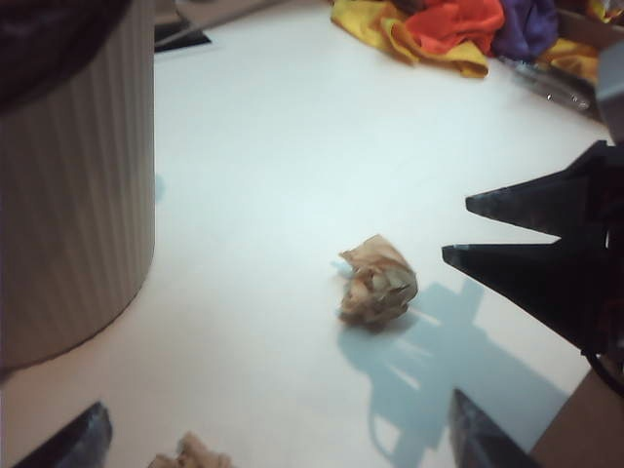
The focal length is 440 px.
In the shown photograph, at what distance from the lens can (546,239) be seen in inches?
18.68

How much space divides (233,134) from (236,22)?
24.8cm

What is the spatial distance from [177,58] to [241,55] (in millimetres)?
83

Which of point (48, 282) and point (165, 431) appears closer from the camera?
point (48, 282)

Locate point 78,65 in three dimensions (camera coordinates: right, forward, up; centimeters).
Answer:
(-7.6, 14.0, 5.3)

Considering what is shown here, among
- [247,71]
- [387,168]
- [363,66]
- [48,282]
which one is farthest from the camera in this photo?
[363,66]

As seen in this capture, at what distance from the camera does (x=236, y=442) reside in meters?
0.287

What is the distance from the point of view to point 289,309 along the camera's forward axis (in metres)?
0.357

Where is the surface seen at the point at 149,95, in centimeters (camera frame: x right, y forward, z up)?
(-8.7, 22.6, 7.1)

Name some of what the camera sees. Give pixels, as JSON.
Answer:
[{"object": "wad", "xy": [190, 453]}]

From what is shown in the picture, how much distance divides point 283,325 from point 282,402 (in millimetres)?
59

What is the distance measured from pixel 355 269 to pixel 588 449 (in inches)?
8.75

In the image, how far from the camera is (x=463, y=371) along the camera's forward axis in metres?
0.355

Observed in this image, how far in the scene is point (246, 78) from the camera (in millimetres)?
552

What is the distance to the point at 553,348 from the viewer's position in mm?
387

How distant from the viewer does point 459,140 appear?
1.851 feet

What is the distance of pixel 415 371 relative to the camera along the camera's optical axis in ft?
1.135

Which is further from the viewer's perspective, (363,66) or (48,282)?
(363,66)
